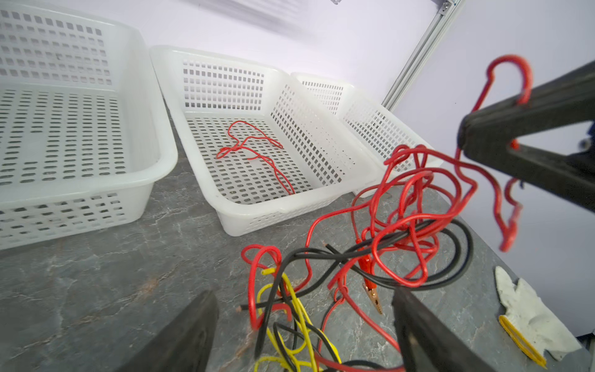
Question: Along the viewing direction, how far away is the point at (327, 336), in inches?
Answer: 9.6 inches

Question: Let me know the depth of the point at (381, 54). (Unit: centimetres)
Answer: 63.1 centimetres

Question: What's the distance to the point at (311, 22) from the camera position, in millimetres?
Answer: 491 millimetres

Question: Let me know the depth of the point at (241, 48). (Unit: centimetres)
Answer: 46.2 centimetres

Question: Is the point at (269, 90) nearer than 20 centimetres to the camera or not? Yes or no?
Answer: no

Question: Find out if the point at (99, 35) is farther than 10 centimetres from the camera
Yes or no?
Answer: yes

